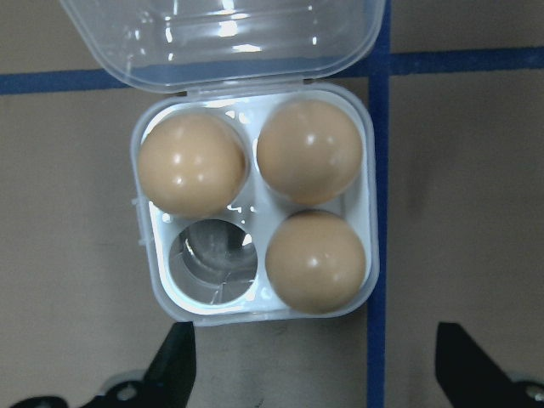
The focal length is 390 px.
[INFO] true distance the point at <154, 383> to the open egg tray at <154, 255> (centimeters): 8
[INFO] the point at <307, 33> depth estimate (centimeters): 18
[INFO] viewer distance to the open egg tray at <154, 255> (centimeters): 18
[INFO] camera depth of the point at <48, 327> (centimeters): 22
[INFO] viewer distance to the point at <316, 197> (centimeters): 14
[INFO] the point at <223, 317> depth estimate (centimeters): 18
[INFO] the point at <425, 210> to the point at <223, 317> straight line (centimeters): 11
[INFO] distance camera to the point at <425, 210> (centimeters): 20
